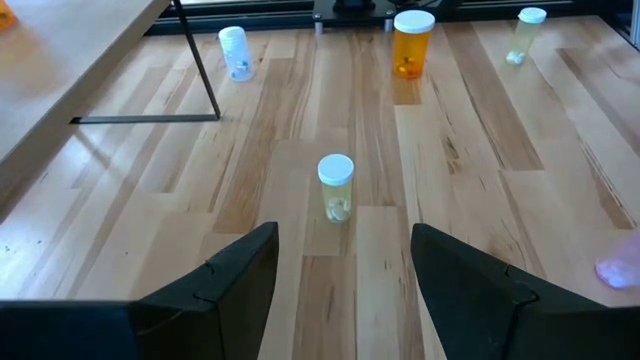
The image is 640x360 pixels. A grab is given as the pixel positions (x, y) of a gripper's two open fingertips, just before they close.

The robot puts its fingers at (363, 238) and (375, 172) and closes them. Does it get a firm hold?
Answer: No

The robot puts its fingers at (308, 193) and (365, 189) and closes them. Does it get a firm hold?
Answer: Yes

